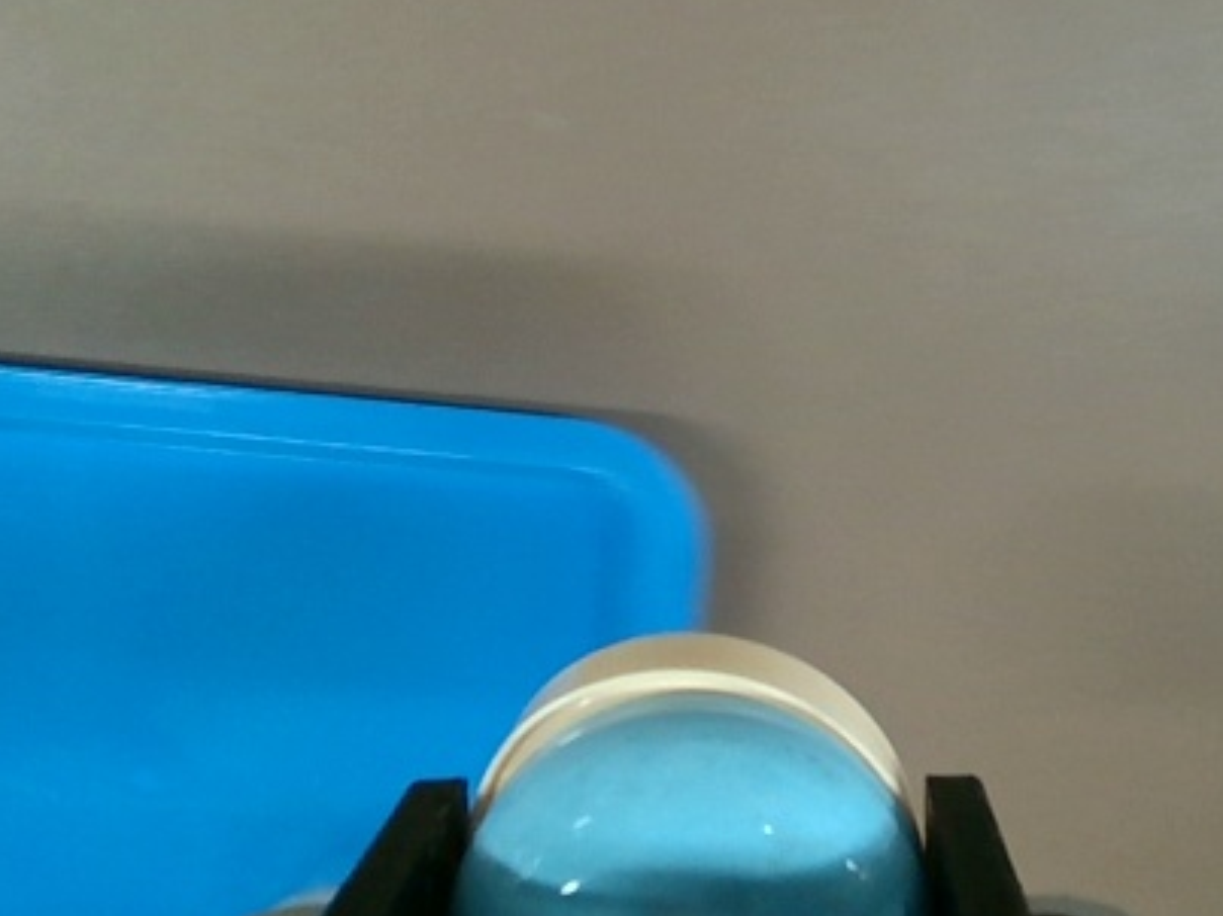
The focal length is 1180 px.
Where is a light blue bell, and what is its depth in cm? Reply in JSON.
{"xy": [675, 881], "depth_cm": 12.3}
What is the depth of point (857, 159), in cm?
33.8
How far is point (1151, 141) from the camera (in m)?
0.339
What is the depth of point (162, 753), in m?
0.359
